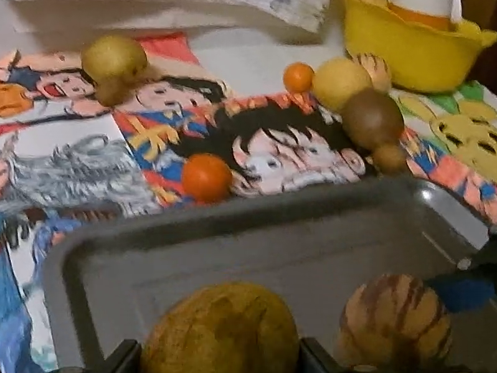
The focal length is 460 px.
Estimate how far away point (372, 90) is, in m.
0.393
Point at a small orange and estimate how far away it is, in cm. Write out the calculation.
Location: (208, 177)
Edge pixels: (181, 179), (232, 179)
Apparent span = 232 - 181 = 51 px
Actual span ~ 3.5 cm
Depth = focal length * actual span / apparent span = 460 * 3.5 / 51 = 31.6 cm
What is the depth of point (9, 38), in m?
0.433
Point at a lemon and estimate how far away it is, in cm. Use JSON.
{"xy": [342, 83], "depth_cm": 41.7}
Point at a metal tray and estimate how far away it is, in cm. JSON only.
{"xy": [276, 242], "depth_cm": 29.2}
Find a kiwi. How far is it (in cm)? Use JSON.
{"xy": [373, 114], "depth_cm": 37.9}
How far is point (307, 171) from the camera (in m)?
0.357
